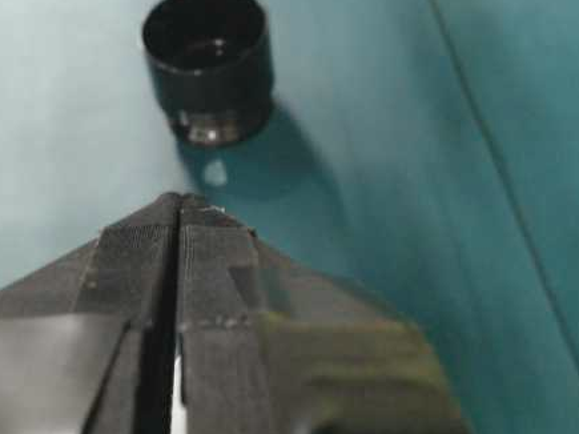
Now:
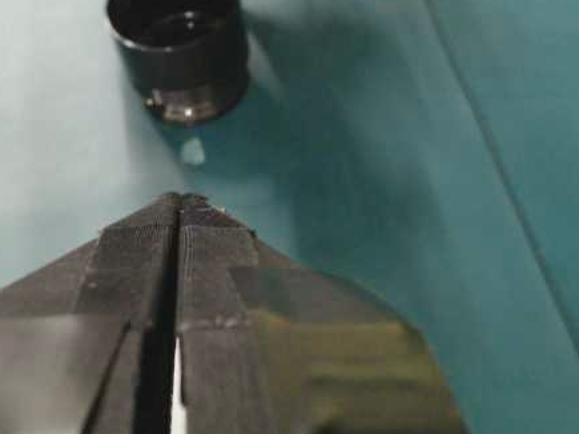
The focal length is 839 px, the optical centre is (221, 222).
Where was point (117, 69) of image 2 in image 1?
[148, 91]
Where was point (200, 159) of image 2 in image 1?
[221, 180]
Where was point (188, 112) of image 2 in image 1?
[211, 135]
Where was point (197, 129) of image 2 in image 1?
[219, 152]
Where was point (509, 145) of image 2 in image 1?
[523, 181]
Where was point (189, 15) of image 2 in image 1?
[219, 43]
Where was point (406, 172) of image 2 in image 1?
[422, 202]
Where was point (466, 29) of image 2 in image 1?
[485, 69]
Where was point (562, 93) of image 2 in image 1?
[576, 134]
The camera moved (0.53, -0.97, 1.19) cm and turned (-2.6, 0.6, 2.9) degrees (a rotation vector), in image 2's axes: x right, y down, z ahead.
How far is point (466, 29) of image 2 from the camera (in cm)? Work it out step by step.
Same point in image 1: (485, 69)
Lens distortion: small
Corrected for the turn = (485, 69) rotated by (2.6, -0.6, -2.9) degrees = (469, 17)
Parallax in y = 17 - 29 = -12 px
Pixels from centre = 17 - 222 = -205 px
Depth = (focal length * move down - pixels from centre * move ahead) / parallax = (839 * (-0.97) - (-205) * 1.19) / (-12) = (-813.83 - (-243.95)) / (-12) = -569.88 / (-12) = 47.5 cm
